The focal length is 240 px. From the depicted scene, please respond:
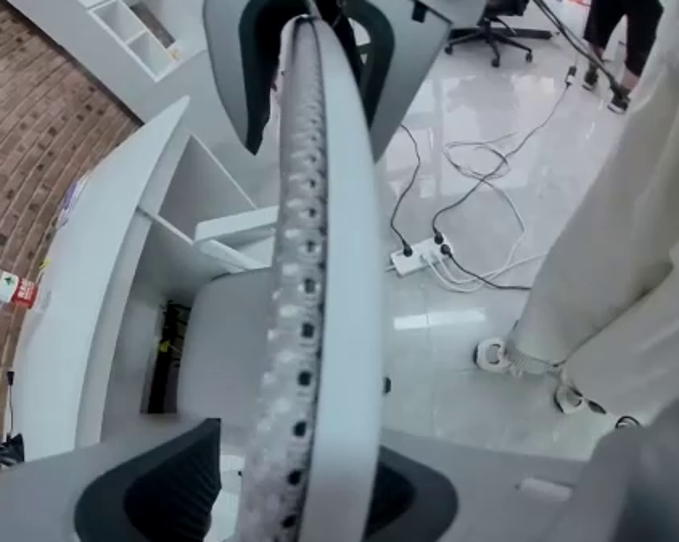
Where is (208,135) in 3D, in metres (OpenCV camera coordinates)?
(-0.698, -0.805, 1.183)

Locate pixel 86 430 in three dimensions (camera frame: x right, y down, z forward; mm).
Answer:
(-390, 253, 199)

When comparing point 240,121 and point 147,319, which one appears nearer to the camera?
point 240,121

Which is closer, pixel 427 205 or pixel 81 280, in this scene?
pixel 81 280

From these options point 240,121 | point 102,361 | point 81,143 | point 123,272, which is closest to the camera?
point 240,121

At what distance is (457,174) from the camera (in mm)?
1082

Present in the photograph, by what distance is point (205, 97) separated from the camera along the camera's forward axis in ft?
3.22

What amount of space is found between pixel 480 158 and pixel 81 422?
159.0 cm

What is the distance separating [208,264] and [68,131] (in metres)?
1.01

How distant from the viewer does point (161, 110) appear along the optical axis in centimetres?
96.7

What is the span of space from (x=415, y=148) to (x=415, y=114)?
307 mm

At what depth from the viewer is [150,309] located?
2.446 ft

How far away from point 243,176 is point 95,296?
4.604 feet

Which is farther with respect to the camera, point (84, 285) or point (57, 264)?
point (57, 264)

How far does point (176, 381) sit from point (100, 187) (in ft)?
3.10

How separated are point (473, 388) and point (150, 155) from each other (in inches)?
42.64

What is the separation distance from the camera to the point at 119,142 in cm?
87.6

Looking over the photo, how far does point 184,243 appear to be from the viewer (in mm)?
518

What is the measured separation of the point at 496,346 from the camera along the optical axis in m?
0.72

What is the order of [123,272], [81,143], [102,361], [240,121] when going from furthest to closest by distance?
[81,143], [123,272], [102,361], [240,121]

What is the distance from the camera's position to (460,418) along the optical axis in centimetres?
68.4

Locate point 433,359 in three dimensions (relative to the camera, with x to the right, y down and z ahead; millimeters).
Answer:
(322, 283, 789)

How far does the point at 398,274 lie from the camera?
0.94m
